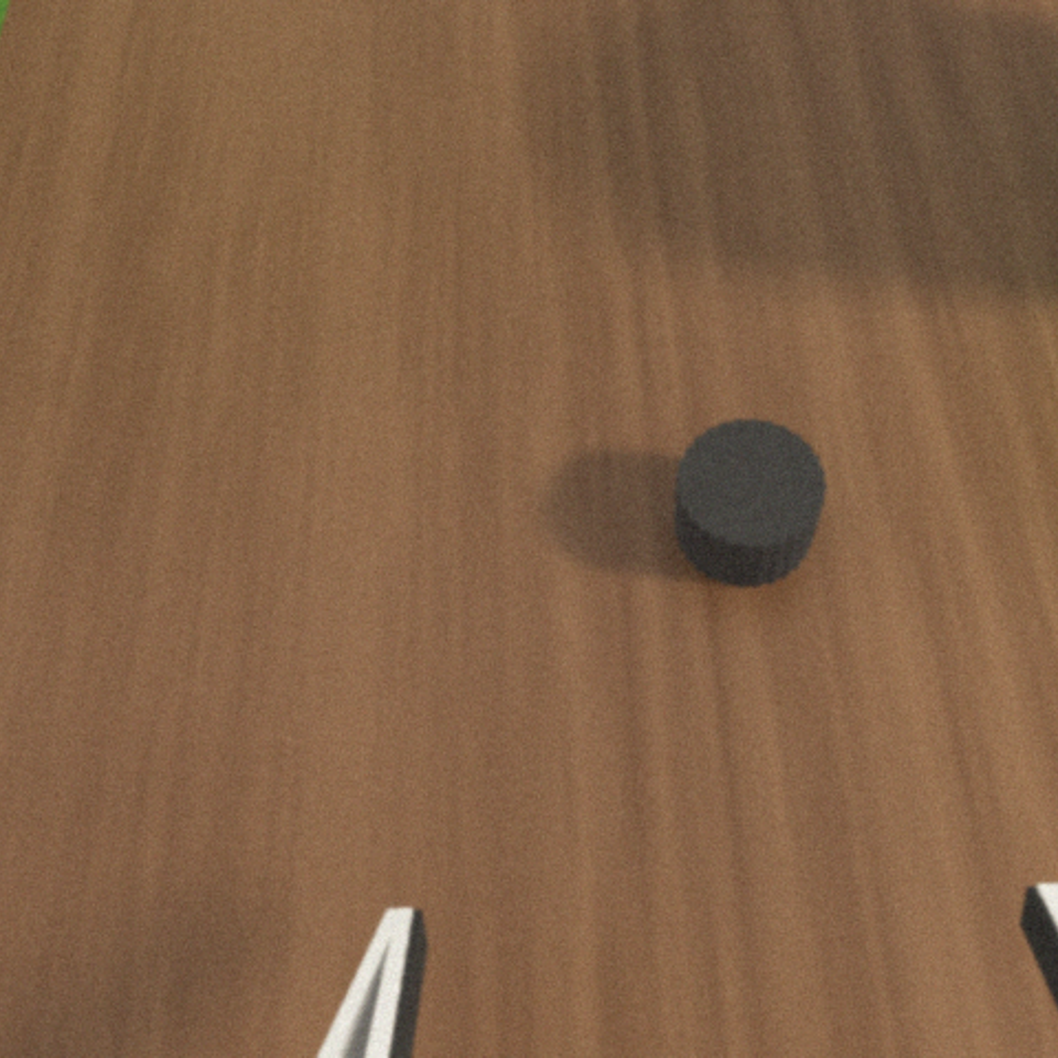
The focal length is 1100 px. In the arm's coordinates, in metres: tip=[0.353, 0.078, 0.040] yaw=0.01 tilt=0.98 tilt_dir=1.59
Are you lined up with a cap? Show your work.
Cap: pixel (748, 501)
Going straight down, the gripper lands at: (695, 982)
Error right in the picture ≈ 0.015 m
Error up in the picture ≈ 0.075 m
Picture right, in the arm's axes = (cos(yaw), sin(yaw)) = (cos(0.01), sin(0.01)) = (1.000, 0.010)
Picture up, in the arm's axes = (-sin(yaw), cos(yaw)) = (-0.010, 1.000)
Move = error right × picture right + error up × picture up = 0.015 × (1.000, 0.010) + 0.075 × (-0.010, 1.000) = (0.014, 0.075) m
New position = tip + move = (0.353, 0.078) + (0.014, 0.075) = (0.367, 0.153) m
Distance to move = √(0.014² + 0.075²) = 0.076 m
Lined up (within 0.02 m)? 0.076 ≥ 0.02, so no
